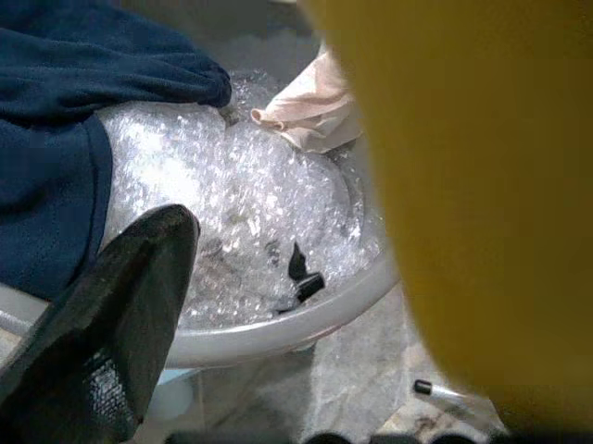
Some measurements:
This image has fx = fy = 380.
Operator: From where the camera stands, is point (131, 398) or the grey laundry basket at (278, 332) closer?
Robot: Point (131, 398)
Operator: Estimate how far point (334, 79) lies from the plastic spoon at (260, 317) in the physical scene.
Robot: I can't find the plastic spoon in this picture.
